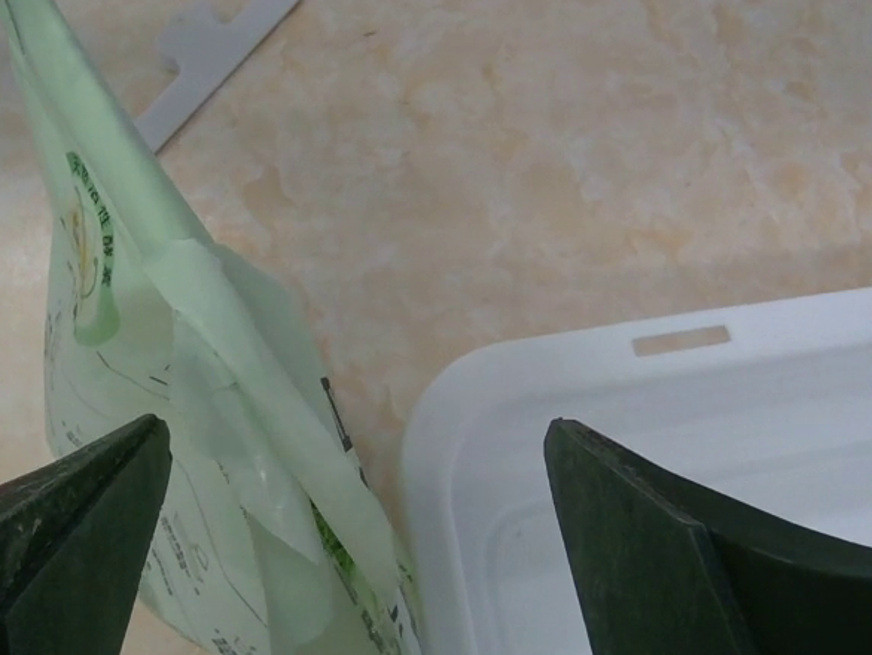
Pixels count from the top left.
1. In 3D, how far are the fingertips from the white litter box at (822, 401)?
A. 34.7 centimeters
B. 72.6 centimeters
A
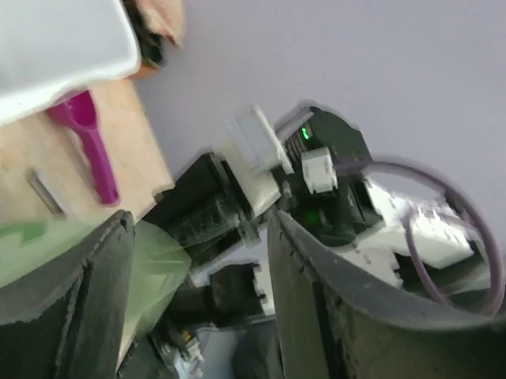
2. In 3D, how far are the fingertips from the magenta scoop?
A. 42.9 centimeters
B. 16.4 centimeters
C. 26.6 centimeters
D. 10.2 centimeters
A
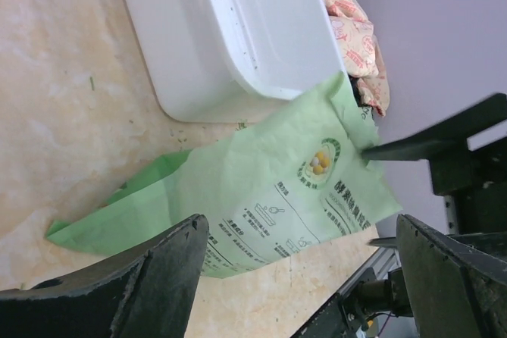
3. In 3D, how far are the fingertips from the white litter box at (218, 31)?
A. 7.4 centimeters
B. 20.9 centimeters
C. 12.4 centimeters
B
